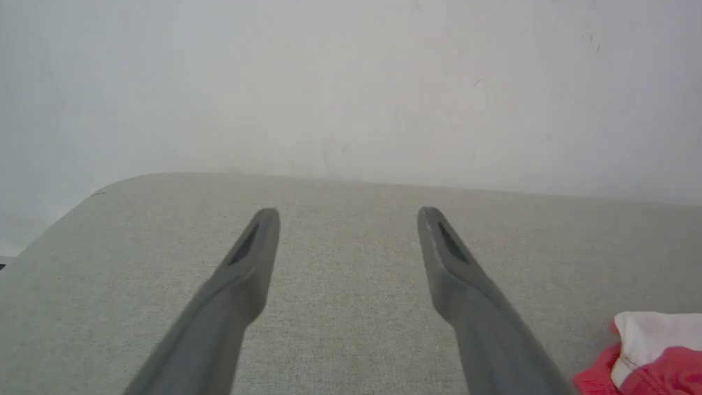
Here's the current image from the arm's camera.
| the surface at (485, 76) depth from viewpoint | 20.4 inches |
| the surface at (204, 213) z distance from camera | 14.7 inches |
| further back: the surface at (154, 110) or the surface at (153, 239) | the surface at (154, 110) |
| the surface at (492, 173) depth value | 24.3 inches |
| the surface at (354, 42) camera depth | 19.3 inches |
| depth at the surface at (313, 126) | 22.3 inches |
